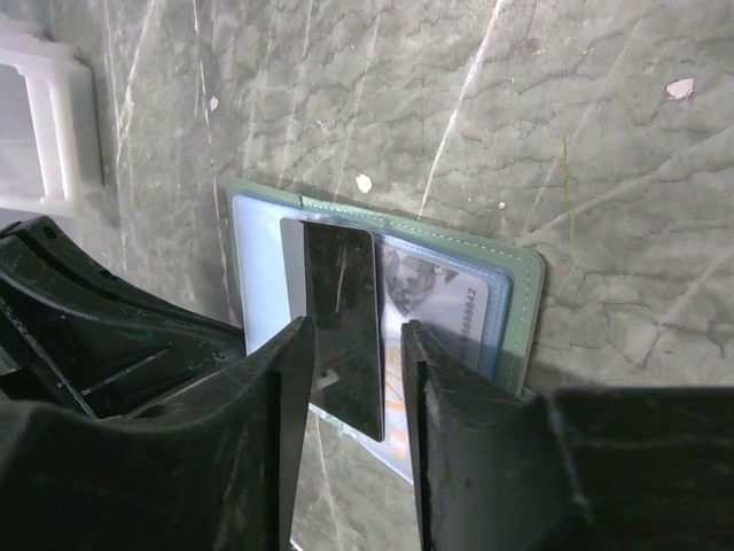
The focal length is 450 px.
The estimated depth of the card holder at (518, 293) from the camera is 12.8 centimetres.
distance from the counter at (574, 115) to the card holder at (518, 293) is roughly 4.9 centimetres
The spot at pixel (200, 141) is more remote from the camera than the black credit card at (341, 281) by 7.1 centimetres.
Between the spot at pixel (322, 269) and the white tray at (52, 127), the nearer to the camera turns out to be the spot at pixel (322, 269).
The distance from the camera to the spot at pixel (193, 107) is 24.1 centimetres.
